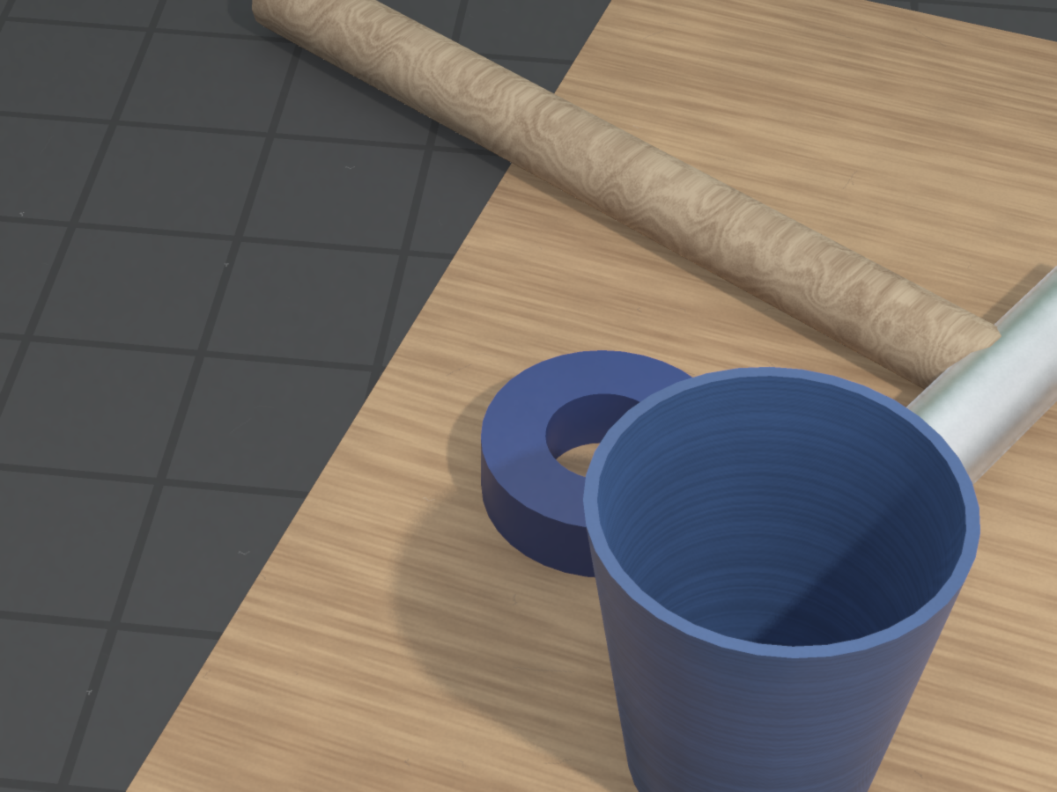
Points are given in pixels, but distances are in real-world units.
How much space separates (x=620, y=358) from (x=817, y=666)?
176 millimetres

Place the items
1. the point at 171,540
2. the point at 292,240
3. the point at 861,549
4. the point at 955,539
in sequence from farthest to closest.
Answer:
the point at 292,240
the point at 171,540
the point at 861,549
the point at 955,539

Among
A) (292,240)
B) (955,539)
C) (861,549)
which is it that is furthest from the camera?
(292,240)

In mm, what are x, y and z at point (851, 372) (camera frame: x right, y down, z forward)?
(91, -7, 649)

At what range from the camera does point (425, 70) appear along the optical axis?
712 mm

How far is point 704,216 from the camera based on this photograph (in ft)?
2.170

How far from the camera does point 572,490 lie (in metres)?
0.589

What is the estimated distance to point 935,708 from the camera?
0.564 metres

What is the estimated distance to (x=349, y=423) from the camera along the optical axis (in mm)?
633

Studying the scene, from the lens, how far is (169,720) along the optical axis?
1.836 feet

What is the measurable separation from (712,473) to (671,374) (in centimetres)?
8.9

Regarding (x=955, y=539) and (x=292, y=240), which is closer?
(x=955, y=539)

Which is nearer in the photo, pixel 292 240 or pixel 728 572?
pixel 728 572

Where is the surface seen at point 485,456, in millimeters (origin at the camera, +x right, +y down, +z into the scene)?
(-11, 16, 597)

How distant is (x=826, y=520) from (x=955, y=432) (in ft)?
0.240

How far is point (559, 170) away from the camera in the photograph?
68.8 cm

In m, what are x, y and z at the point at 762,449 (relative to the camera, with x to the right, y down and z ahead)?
(0.054, 0.012, 0.532)

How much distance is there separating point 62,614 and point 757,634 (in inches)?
6.92

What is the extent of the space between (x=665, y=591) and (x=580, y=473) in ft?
0.260

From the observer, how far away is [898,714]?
0.505m

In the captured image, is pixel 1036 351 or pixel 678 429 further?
pixel 1036 351

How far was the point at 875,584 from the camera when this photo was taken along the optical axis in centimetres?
53.6

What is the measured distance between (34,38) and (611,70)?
19.2cm
